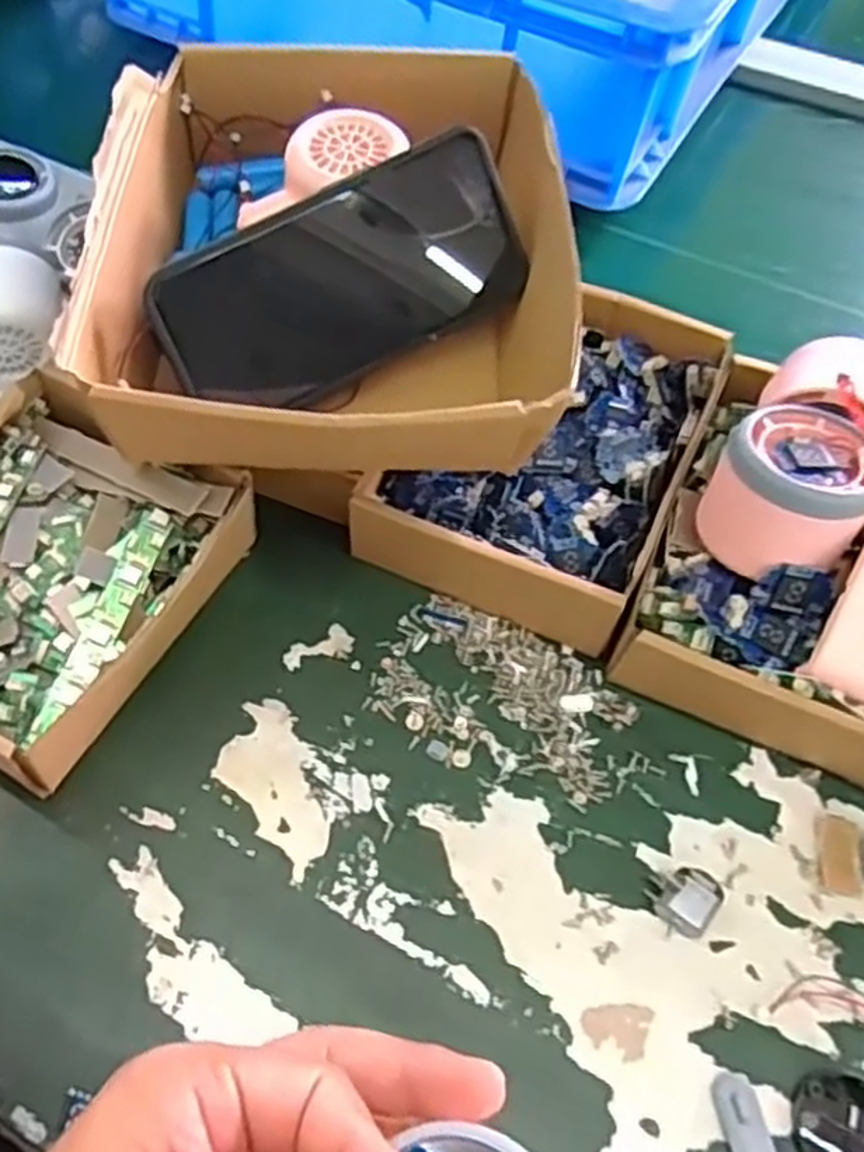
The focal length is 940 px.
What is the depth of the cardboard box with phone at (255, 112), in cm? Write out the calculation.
Edge pixels: (56, 326), (581, 326)
Real size across the view ≈ 24.6 cm
Size in the image = 581 − 56 = 525 px
Depth = focal length × real size / size in the image = 940 × 24.6 / 525 = 44.0 cm
